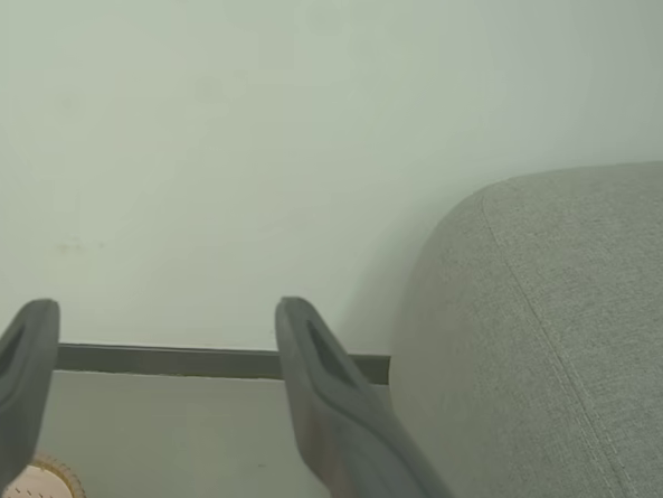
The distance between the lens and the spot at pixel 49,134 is 0.521 metres.
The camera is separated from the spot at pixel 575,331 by 0.336 metres.
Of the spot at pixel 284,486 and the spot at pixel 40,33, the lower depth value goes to the spot at pixel 40,33.
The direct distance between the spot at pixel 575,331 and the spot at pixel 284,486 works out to 0.377 metres.
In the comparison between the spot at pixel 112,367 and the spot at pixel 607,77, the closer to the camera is the spot at pixel 607,77.
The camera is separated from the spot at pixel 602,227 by 0.400 metres.
